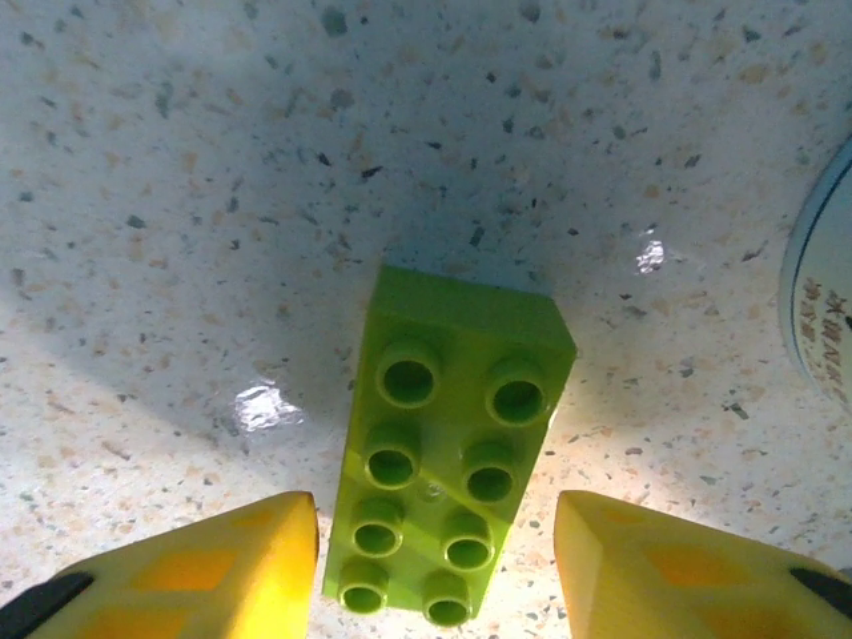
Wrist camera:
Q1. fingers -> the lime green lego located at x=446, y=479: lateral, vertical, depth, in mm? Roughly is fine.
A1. right by 2, up by 11 and back by 2

